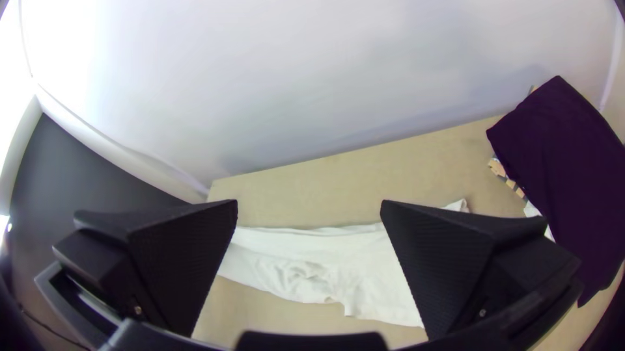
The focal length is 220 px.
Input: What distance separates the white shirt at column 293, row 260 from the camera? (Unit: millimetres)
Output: About 434 mm.
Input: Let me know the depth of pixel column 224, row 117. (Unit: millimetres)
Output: About 605 mm.
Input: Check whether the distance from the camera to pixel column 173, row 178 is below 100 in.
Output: Yes.
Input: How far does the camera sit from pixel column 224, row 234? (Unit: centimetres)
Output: About 8.4 cm.
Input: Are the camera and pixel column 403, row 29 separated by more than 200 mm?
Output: Yes.
